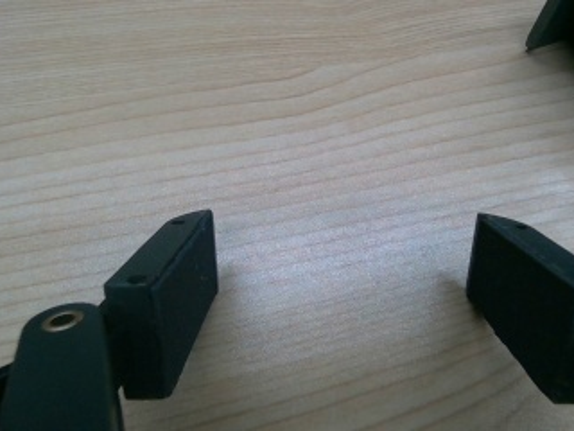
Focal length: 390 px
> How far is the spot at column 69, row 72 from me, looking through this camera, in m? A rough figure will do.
0.15 m.
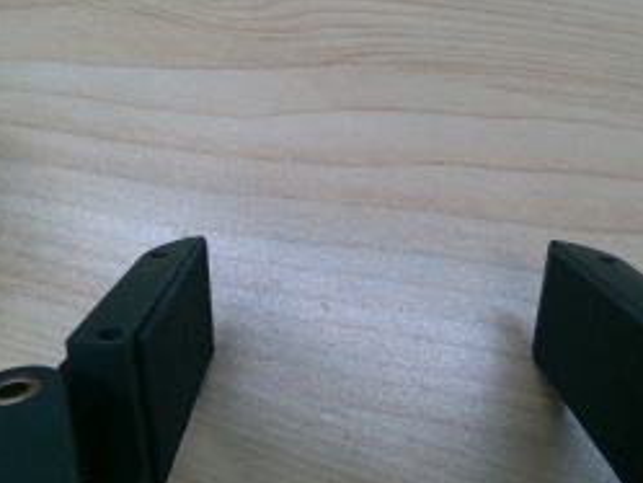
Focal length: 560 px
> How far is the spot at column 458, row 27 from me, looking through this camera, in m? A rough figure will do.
0.16 m.
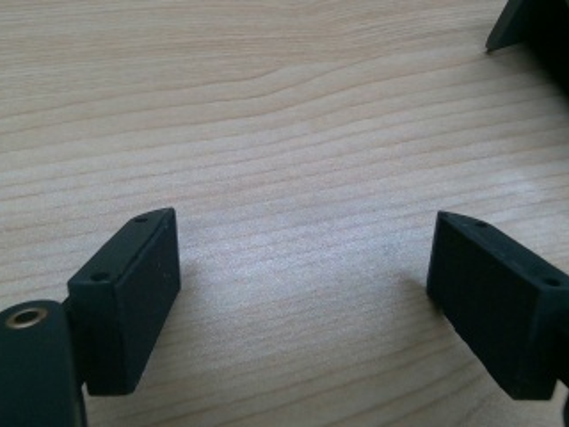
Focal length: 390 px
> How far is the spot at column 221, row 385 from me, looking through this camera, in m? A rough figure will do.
0.10 m.
